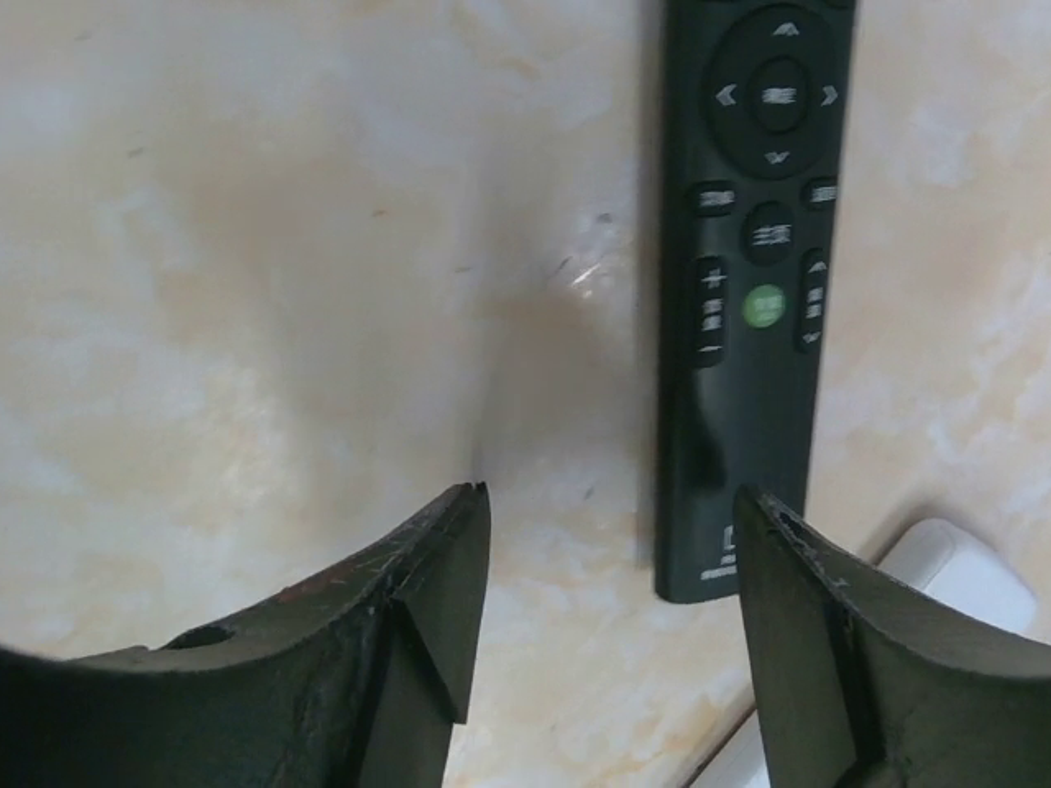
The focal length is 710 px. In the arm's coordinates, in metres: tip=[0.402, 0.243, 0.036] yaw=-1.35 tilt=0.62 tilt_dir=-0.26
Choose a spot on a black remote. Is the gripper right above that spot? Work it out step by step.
Black remote: at (754, 50)
Where the gripper would land: (588, 469)
Offset right in the picture ≈ 0.027 m
Offset up in the picture ≈ 0.086 m
Picture right, in the arm's axes = (cos(yaw), sin(yaw)) = (cos(-1.35), sin(-1.35)) = (0.219, -0.976)
Picture up, in the arm's axes = (-sin(yaw), cos(yaw)) = (0.976, 0.219)
Move = offset right · picture right + offset up · picture up = 0.027 · (0.219, -0.976) + 0.086 · (0.976, 0.219) = (0.090, -0.008) m
Goal = tip + move = (0.402, 0.243) + (0.090, -0.008) = (0.492, 0.235) m
Distance to move = √(0.090² + (-0.008)²) = 0.090 m
Lined up (within 0.02 m)? 0.090 ≥ 0.02, so no
